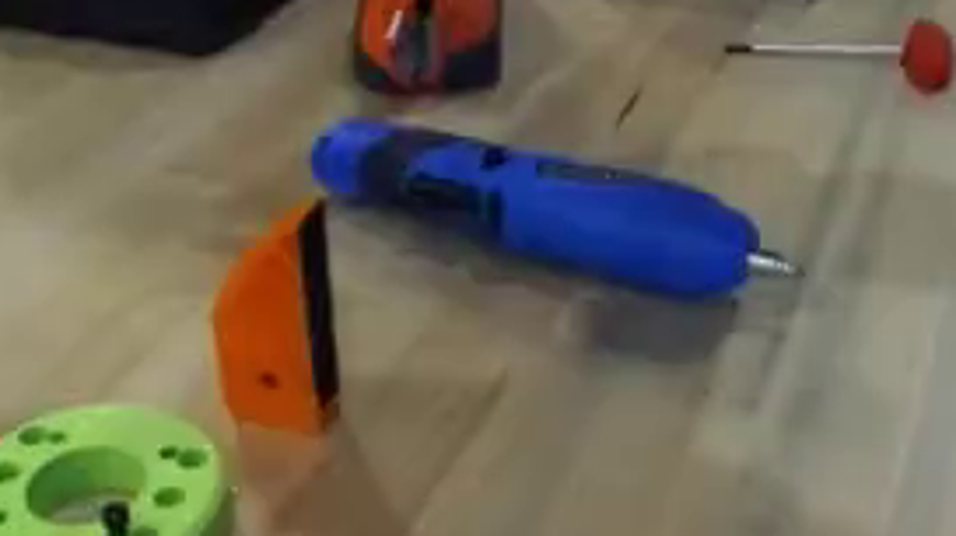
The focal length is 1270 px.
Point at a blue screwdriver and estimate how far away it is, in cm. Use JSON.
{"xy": [625, 225], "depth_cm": 51.0}
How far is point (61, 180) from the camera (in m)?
0.620
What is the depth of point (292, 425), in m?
0.461
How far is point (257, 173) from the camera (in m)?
0.625
